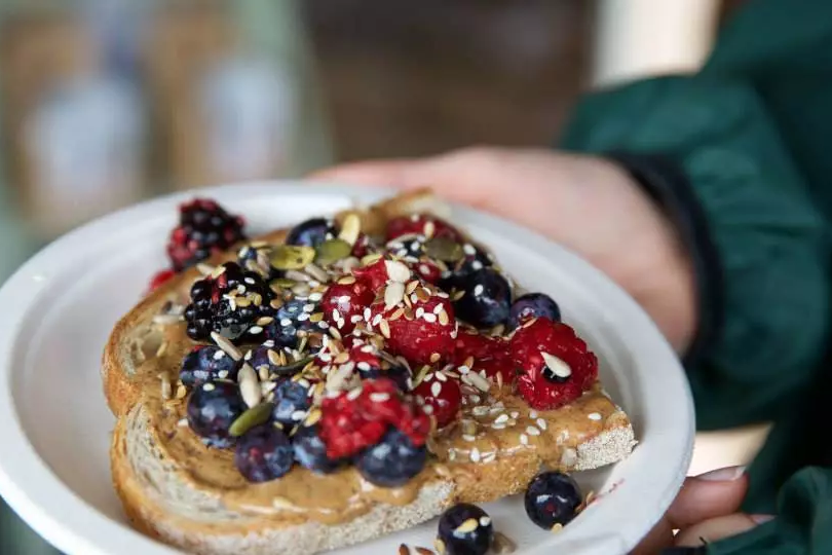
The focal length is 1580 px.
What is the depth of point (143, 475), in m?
0.352
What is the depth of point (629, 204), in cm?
47.5
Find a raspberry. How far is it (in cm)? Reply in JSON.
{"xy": [369, 418], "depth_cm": 33.7}
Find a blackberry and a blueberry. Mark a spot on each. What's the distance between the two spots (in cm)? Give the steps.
Blackberry: pixel (226, 309), depth ≈ 36.8 cm
Blueberry: pixel (391, 460), depth ≈ 34.0 cm
Offset in the image plane ≈ 5.0 cm
Depth offset = 36.8 − 34.0 = 2.8 cm
Total distance = √(offset in the image plane² + depth offset²) = √(5.0² + 2.8²) = 5.7 cm
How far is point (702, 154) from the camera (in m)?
0.479
